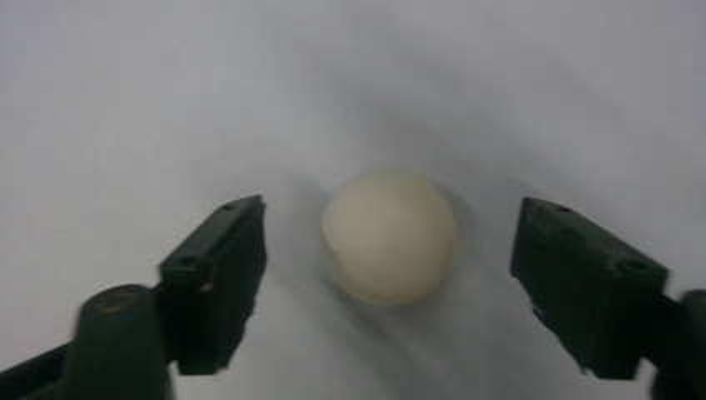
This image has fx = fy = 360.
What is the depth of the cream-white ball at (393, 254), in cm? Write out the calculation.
Physical span ≈ 3.7 cm
Edge pixels: (380, 173), (402, 304)
Apparent span = sqrt((402 - 380)^2 + (304 - 173)^2) = 133 px
Depth = focal length * physical span / apparent span = 360 * 3.7 / 133 = 10.0 cm
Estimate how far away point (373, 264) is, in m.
0.096
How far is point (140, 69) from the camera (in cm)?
14.5
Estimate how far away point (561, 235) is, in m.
0.076
